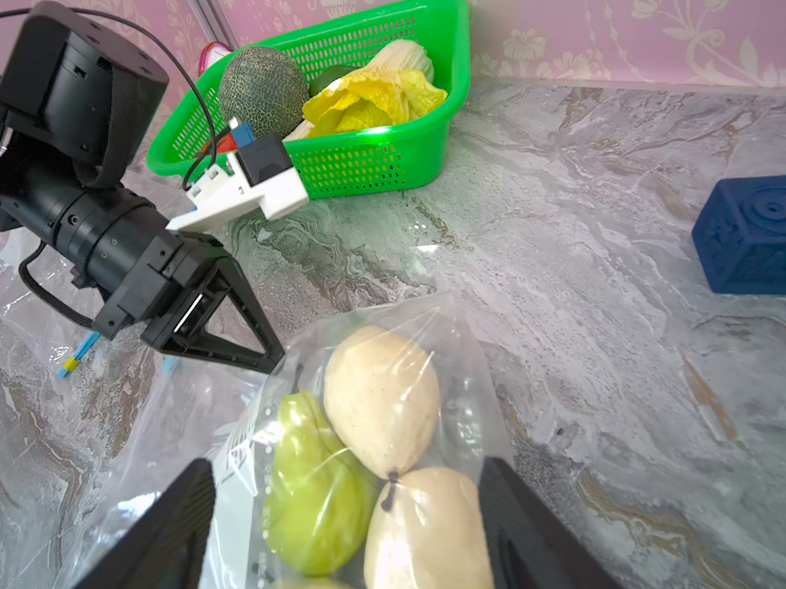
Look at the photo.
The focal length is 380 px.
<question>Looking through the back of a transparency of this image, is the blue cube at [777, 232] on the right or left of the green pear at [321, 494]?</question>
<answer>Left.</answer>
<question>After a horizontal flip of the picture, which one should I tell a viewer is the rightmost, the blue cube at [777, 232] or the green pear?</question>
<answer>The green pear.</answer>
